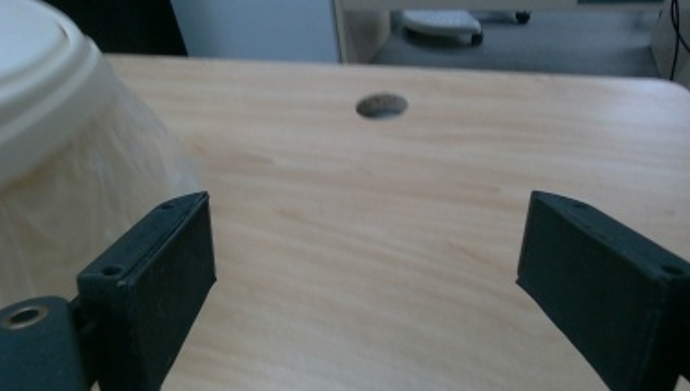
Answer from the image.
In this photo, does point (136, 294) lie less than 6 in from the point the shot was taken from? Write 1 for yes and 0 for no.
1

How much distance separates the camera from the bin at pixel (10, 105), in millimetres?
129 mm

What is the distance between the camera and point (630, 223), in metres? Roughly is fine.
0.24 m

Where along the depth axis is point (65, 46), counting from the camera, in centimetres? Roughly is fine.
16 cm

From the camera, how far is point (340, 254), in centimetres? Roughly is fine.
25 cm

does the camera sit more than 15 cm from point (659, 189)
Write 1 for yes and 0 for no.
1

